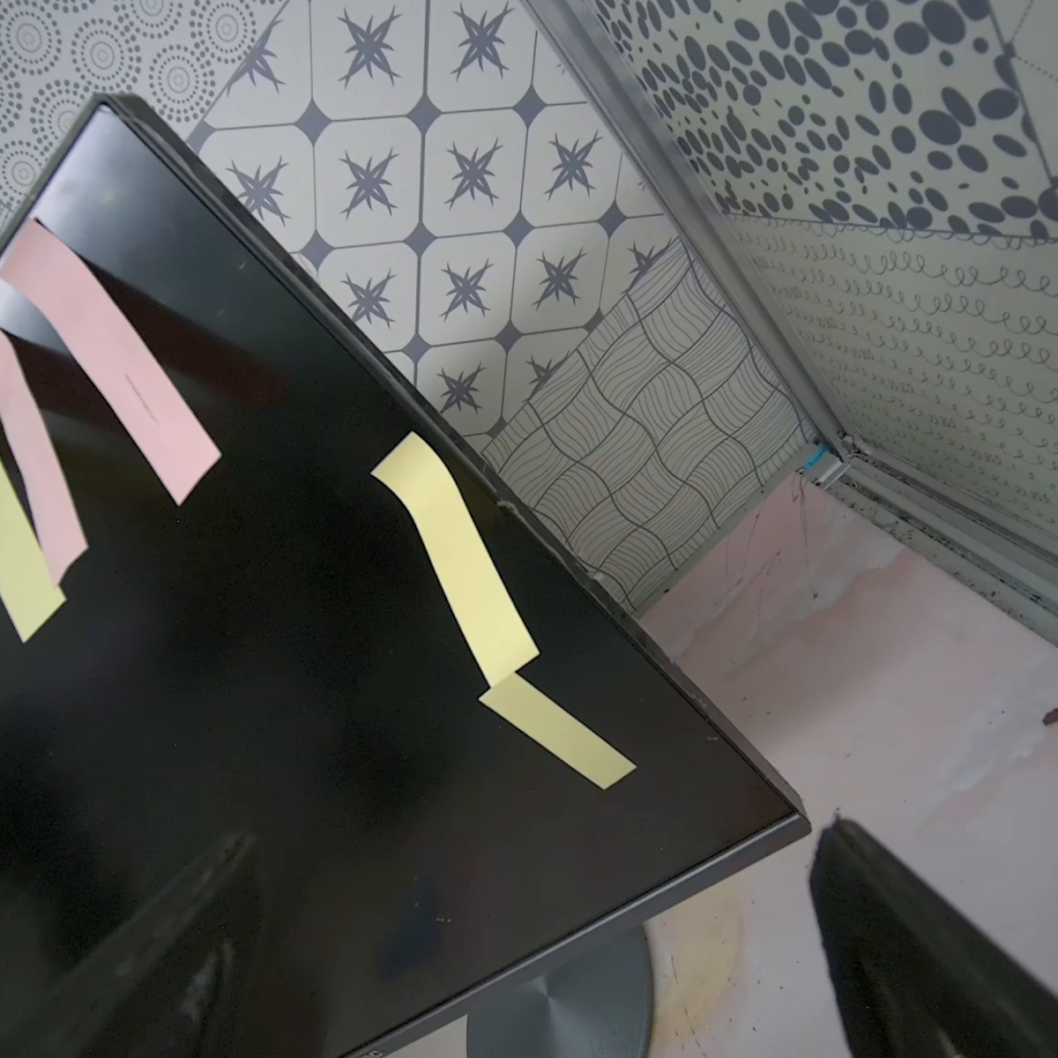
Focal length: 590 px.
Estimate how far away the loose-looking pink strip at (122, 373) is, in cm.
14.7
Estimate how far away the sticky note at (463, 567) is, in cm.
16.9
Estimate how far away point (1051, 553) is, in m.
0.466
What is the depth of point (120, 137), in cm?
14.1
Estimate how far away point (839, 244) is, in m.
0.406
